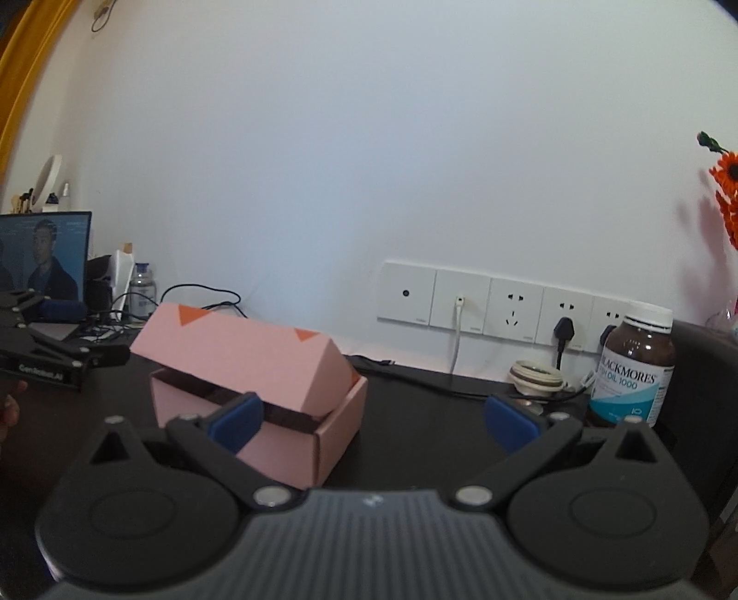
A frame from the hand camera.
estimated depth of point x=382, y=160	20.3 inches
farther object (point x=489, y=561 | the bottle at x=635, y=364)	the bottle at x=635, y=364
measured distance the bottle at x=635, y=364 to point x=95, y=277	39.7 inches
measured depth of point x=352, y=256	21.8 inches
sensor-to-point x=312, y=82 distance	20.6 inches
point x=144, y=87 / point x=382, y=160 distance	31.0 inches
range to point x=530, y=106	16.9 inches
